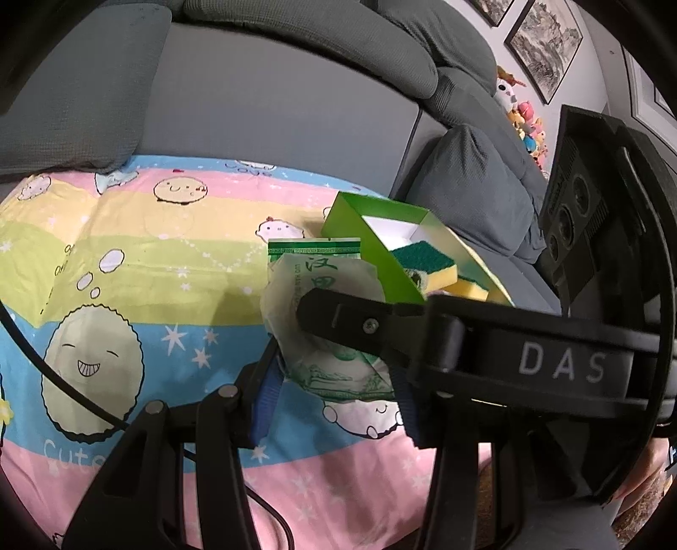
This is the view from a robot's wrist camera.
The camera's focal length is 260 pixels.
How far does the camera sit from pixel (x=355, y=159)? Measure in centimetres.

65.3

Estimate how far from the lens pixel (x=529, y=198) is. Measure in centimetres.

92.6

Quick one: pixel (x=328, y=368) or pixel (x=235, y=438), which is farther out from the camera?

pixel (x=328, y=368)

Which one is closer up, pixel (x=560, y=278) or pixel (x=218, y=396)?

pixel (x=218, y=396)

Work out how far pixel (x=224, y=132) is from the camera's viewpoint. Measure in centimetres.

47.0

